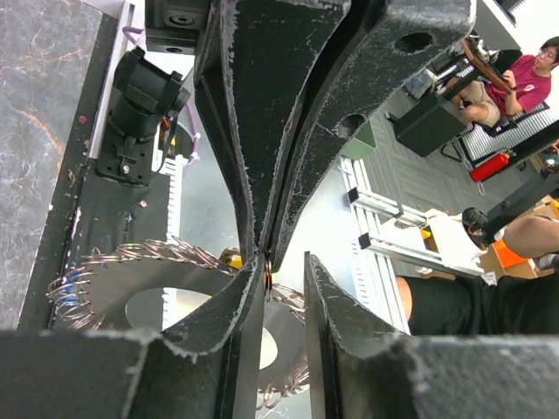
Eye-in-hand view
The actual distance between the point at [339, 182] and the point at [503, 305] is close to 49.8 centimeters.
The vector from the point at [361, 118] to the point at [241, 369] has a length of 7.0 centimeters.
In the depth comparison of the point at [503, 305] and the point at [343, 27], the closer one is the point at [343, 27].
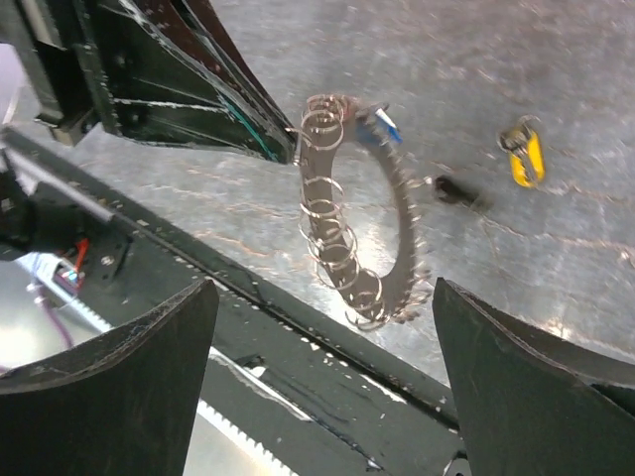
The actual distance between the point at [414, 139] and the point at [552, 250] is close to 14.8 centimeters.
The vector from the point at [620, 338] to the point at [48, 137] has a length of 70.7 centimeters.
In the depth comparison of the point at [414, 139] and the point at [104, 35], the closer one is the point at [104, 35].
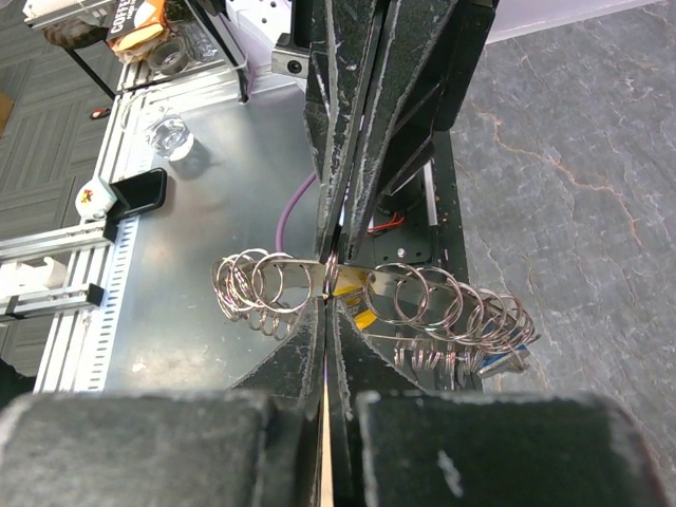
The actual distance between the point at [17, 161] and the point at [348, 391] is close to 283.1 centimeters.
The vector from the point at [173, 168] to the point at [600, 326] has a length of 65.4 centimeters.
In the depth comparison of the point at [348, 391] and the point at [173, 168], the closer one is the point at [348, 391].
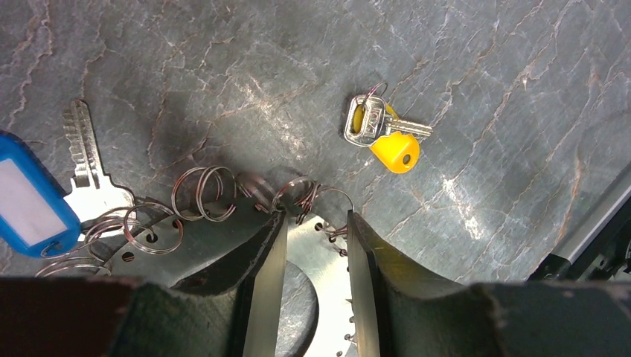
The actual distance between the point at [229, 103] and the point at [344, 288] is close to 11.6 centimeters.
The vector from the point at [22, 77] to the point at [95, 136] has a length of 2.7 centimeters.
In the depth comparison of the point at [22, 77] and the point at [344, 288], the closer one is the point at [22, 77].
